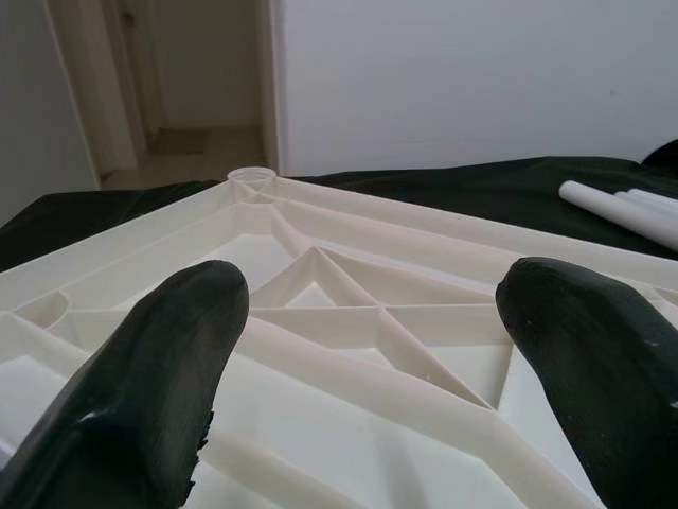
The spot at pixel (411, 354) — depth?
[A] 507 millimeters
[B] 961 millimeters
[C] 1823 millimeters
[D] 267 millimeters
D
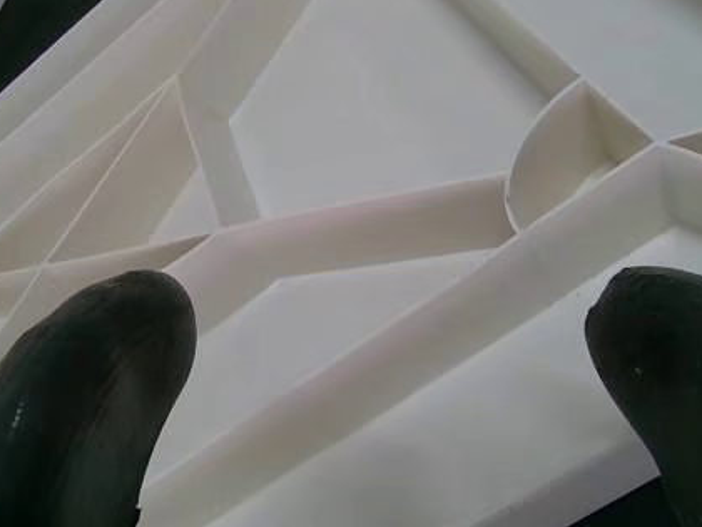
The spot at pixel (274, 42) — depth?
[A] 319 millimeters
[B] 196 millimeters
A
